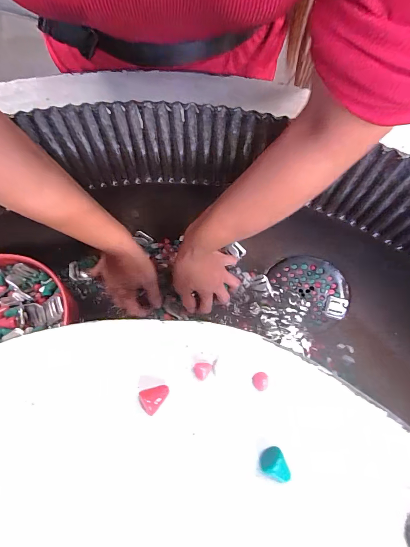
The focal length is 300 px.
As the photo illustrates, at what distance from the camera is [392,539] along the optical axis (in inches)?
5.97

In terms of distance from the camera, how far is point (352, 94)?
0.161 metres

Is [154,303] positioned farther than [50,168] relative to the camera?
Yes

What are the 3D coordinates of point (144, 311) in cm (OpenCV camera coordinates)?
(-9.0, 5.7, 45.1)

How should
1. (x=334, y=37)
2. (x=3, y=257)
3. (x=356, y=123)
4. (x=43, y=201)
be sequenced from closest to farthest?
(x=334, y=37) < (x=356, y=123) < (x=43, y=201) < (x=3, y=257)

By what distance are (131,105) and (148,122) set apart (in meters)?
0.024

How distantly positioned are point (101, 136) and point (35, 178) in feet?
0.313

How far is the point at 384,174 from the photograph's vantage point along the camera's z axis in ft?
0.957

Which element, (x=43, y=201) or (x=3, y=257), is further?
(x=3, y=257)

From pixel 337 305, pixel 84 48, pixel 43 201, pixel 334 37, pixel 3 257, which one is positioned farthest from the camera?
pixel 337 305

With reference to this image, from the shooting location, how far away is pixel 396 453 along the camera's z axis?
6.52 inches

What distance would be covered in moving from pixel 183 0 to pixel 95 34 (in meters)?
0.187

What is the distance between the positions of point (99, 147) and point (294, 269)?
32.2 centimetres

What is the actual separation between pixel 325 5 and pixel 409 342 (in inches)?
17.14

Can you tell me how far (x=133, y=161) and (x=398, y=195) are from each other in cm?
29.0

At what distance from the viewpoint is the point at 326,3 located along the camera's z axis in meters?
0.150

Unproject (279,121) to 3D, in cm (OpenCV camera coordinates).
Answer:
(7.1, -14.5, 28.8)

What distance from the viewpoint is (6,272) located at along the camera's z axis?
1.307 feet

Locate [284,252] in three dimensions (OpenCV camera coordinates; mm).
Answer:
(125, -33, 473)

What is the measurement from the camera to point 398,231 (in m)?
0.340

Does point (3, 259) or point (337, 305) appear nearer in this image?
point (3, 259)

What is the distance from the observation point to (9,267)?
15.73 inches

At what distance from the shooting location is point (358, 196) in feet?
1.084
